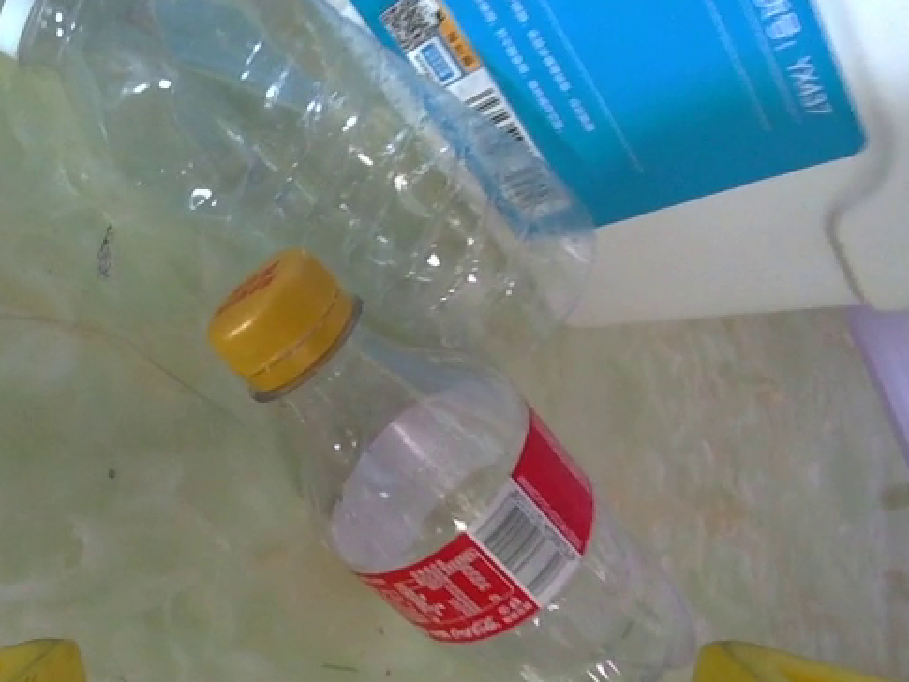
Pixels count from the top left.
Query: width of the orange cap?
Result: 1.2 in
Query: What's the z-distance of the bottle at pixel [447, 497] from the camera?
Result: 6.3 in
